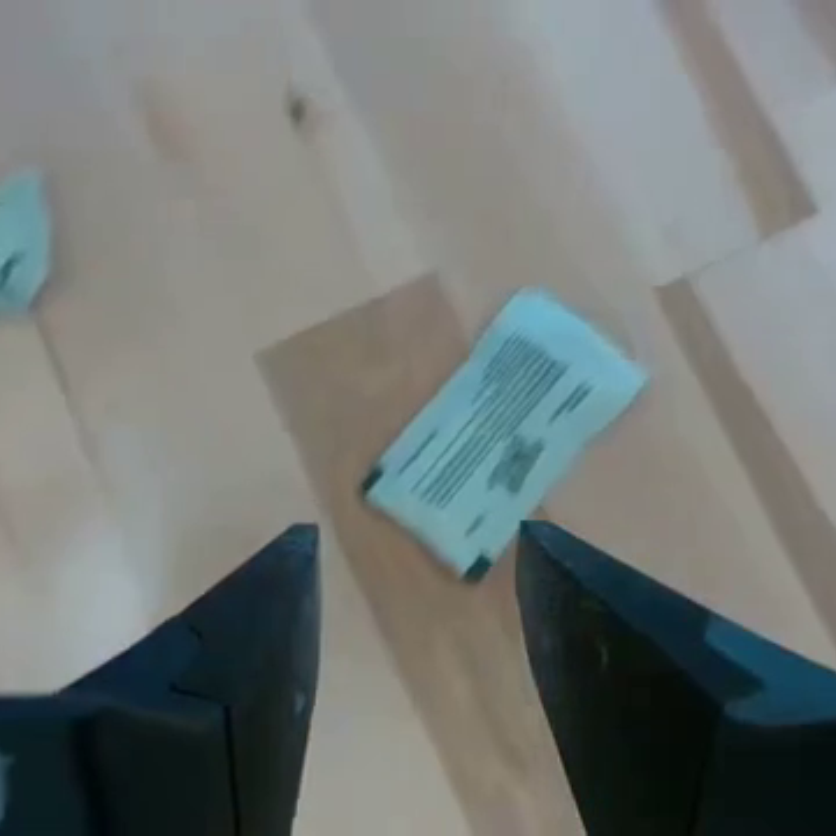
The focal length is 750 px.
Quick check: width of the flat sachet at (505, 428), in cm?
roughly 3.3 cm
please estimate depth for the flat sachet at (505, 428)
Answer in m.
Around 0.170 m.
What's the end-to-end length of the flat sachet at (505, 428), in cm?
It's 6.3 cm long.
